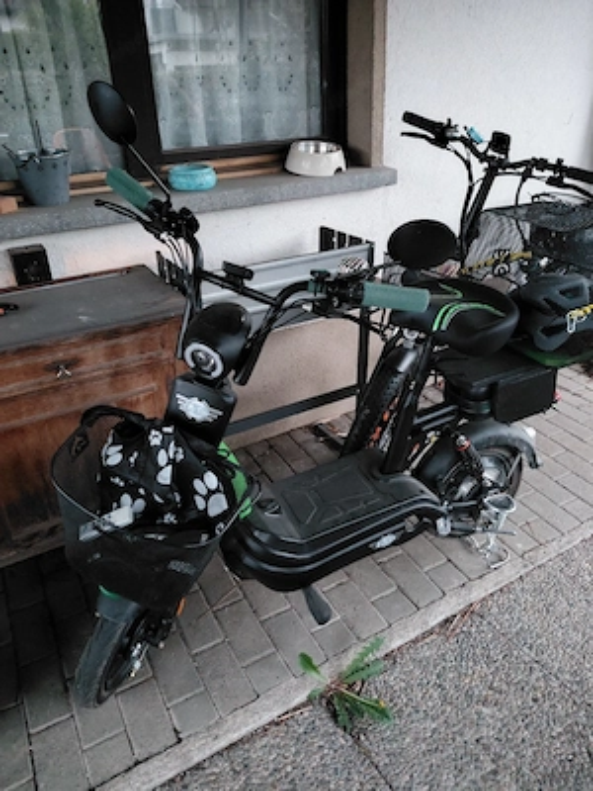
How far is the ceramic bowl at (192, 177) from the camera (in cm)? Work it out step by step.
Opposite edges: (167, 178), (217, 176)
Real span ≈ 15.9 cm
Span in pixels = sqrt((217 - 167)^2 + (178 - 176)^2) = 50 px
Focal length ≈ 570 px
Distance = focal length * real span / span in pixels = 570 * 15.9 / 50 = 181.3 cm
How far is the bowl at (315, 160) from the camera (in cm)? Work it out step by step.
Opposite edges: (285, 162), (346, 162)
Real span ≈ 21.8 cm
Span in pixels = 346 - 285 = 61 px
Distance = focal length * real span / span in pixels = 570 * 21.8 / 61 = 203.7 cm
